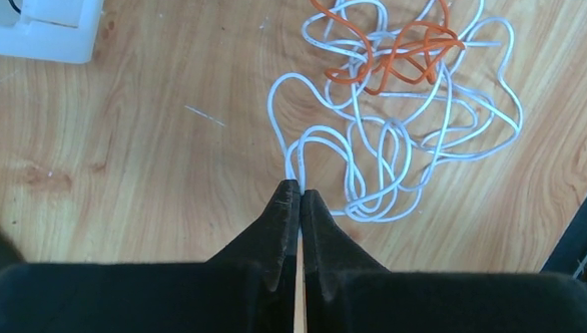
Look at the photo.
In this image, is the point at 48,255 over 600 millimeters away from the camera?
(A) No
(B) Yes
-> A
From the camera, how far is the point at 447,175?
(A) 665 millimeters
(B) 394 millimeters
(C) 233 millimeters
(D) 1124 millimeters
-> C
Checking: how far is the point at 526,46 from my camera right now?
(A) 209 millimeters
(B) 130 millimeters
-> A
From where this photo was taken, how far away is the point at 321,202?
(A) 35 millimeters
(B) 67 millimeters
(C) 128 millimeters
-> C
Work out how far the point at 122,4 is from the camera's viewpoint.
(A) 205 millimeters
(B) 109 millimeters
-> A
